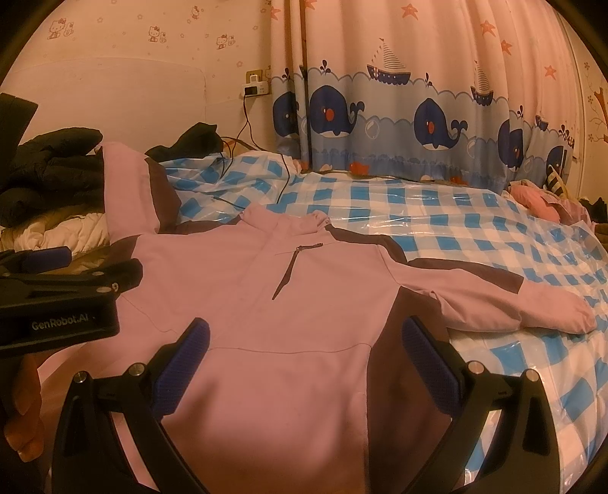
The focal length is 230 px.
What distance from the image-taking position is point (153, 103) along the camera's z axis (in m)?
0.692

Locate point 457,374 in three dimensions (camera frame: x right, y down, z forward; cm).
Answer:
(5.3, 4.2, 6.1)

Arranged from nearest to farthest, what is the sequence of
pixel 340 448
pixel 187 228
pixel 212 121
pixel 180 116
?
pixel 340 448
pixel 187 228
pixel 180 116
pixel 212 121

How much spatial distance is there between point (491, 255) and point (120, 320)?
715 mm

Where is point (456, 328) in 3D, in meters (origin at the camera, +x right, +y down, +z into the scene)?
(0.194, 0.095, 0.246)

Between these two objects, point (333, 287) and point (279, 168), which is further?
point (279, 168)

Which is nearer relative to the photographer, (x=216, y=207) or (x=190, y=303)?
(x=190, y=303)

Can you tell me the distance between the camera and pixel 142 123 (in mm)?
676

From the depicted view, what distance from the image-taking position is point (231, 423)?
146 mm

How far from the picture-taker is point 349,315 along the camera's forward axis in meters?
0.251

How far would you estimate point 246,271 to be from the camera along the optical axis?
0.355m

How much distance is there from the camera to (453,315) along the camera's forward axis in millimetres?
243

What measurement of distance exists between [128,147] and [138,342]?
49.3 cm

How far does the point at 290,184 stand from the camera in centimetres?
77.3

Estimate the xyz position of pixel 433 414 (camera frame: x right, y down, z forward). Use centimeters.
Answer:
(10.9, 13.7, 14.3)

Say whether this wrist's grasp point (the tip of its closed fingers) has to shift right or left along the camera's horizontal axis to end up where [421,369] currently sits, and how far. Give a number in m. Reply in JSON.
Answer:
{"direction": "right", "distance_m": 0.049}

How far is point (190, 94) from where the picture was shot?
883 mm

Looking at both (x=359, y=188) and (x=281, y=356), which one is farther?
(x=359, y=188)

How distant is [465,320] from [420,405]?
14.1 cm

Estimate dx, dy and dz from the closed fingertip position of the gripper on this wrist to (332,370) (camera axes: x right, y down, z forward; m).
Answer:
(0.022, 0.068, 0.061)

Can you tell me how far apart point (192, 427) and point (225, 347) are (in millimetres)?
95

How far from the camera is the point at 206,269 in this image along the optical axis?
1.121 feet

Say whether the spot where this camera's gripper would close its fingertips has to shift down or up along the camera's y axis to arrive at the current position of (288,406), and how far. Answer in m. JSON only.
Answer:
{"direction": "down", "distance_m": 0.090}

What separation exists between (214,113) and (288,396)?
1333 millimetres

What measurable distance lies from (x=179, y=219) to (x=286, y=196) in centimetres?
33.7

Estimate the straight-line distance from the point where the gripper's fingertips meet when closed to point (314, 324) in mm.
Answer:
124

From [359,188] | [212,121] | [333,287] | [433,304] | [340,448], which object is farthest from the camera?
[212,121]
